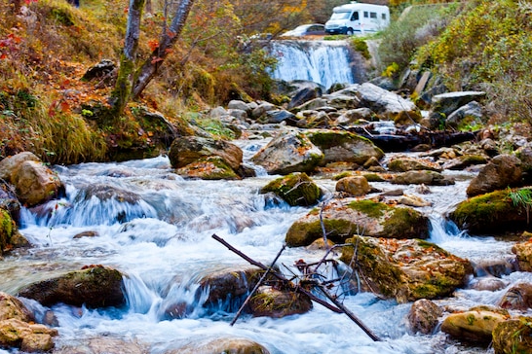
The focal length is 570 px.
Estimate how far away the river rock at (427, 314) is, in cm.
456.6
